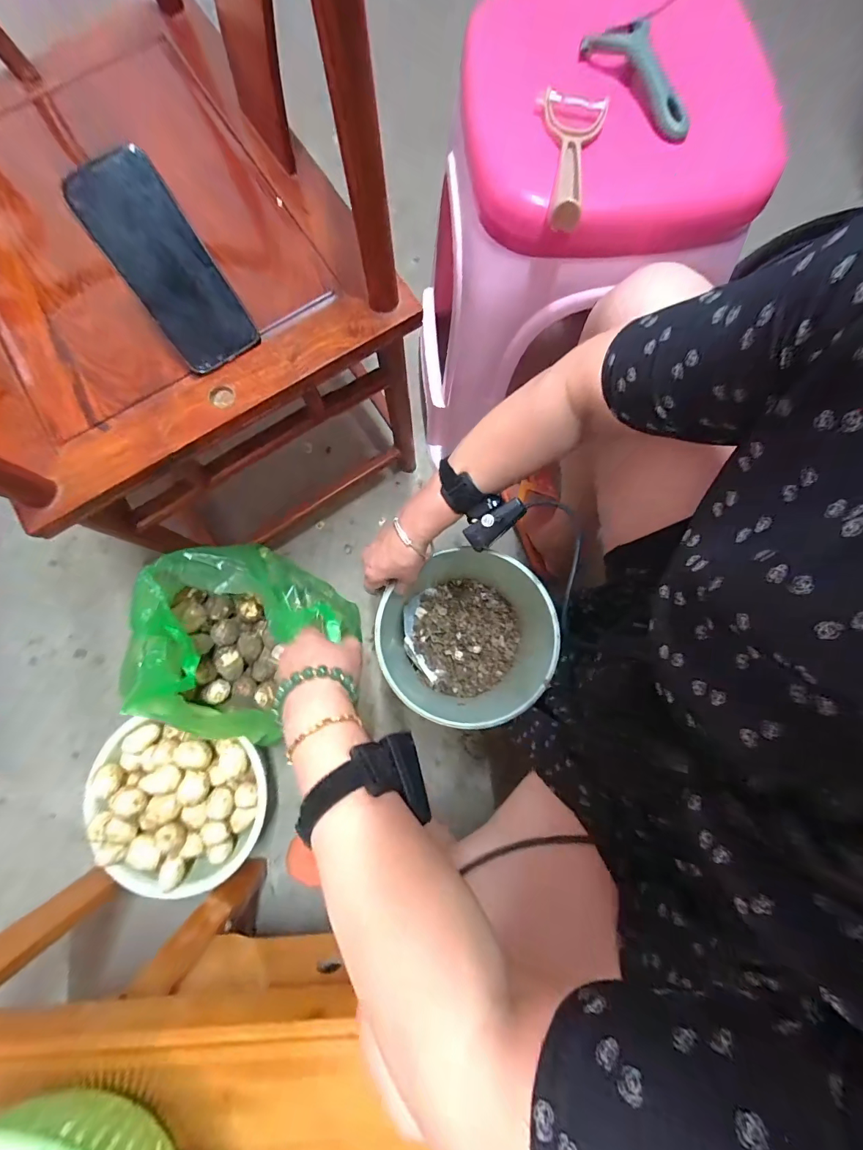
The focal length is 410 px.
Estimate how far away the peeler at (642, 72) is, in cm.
37.4
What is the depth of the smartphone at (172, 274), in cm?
37.5
